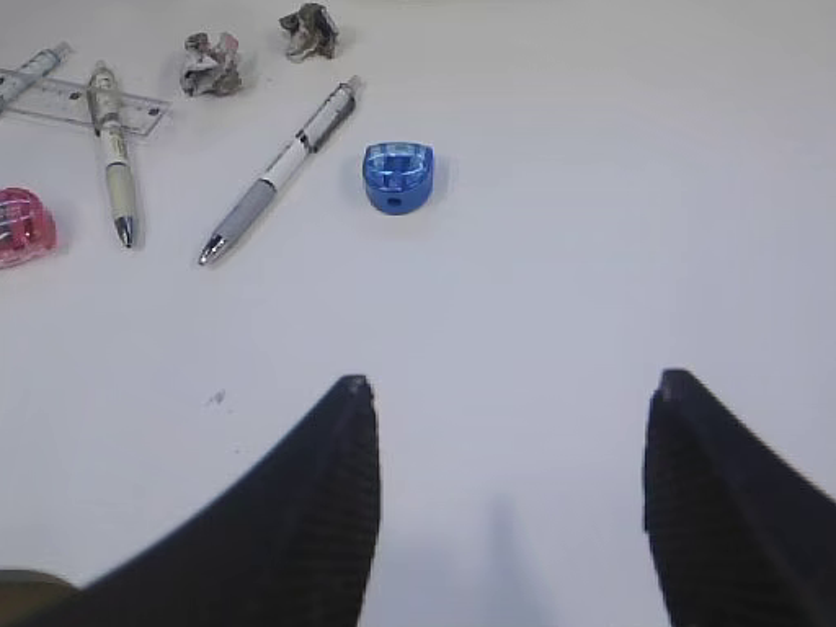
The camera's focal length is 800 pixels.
**Question:** If someone pokes the left side of the pink sharpener seen at 20,221 from the camera's perspective, does it slide farther or closer with respect to the blue sharpener seen at 399,168?
**Answer:** closer

**Question:** Which direction, left or right, is a sideways-moving arm going if it passes over the pink sharpener seen at 20,221 before the blue sharpener seen at 399,168?
**Answer:** right

